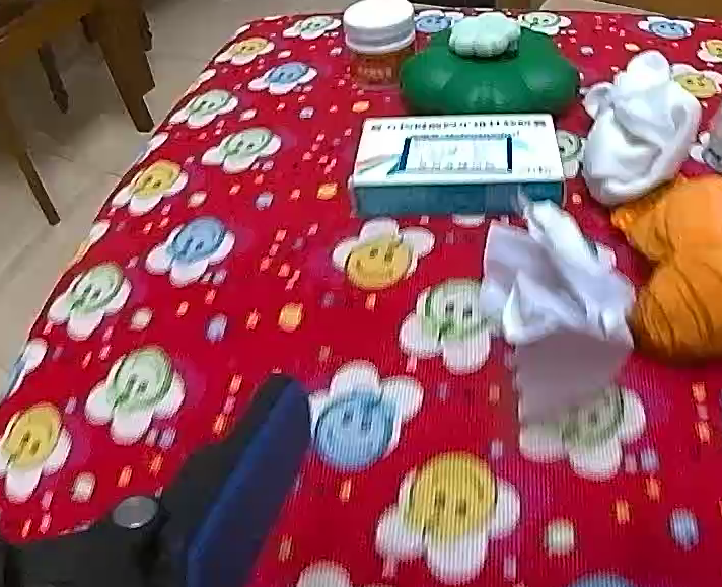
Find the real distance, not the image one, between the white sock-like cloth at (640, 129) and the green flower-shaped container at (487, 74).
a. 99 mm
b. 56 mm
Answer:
a
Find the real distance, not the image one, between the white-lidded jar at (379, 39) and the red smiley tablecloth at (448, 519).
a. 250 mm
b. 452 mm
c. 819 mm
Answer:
a
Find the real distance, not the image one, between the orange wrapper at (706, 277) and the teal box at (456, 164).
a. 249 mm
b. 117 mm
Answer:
b
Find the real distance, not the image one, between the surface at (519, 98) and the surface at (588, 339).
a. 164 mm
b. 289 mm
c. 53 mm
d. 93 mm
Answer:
a
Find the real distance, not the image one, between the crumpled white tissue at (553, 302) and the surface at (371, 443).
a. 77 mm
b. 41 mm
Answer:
a
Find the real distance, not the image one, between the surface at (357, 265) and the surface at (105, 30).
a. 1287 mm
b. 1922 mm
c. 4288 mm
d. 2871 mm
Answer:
a
